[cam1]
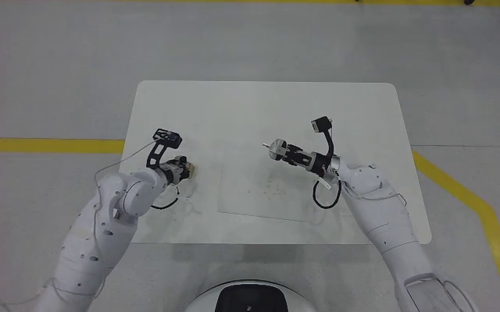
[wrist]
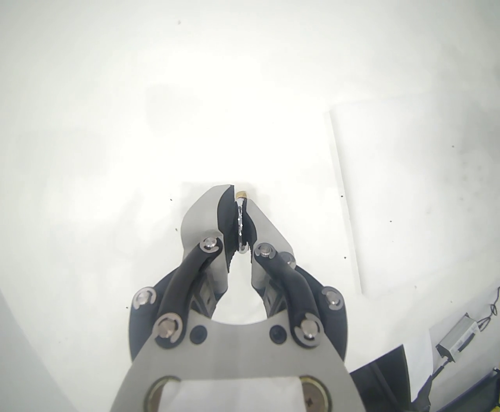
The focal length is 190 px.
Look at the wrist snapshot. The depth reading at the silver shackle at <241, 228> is 12.1 centimeters.
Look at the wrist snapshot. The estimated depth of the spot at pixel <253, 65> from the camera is 16.7 centimeters.
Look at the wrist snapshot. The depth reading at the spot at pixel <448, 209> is 19.3 centimeters.
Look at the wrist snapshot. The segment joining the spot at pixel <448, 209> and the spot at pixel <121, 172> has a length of 33.9 centimeters.
